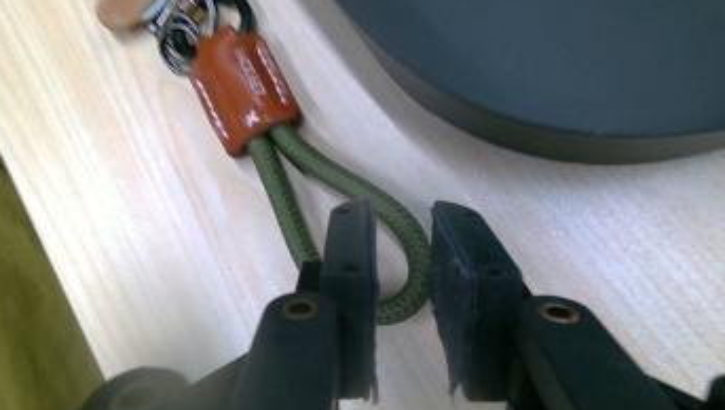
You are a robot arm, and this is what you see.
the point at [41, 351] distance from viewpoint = 8 inches
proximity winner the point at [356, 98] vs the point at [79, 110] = the point at [356, 98]
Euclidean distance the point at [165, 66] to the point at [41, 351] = 6 inches
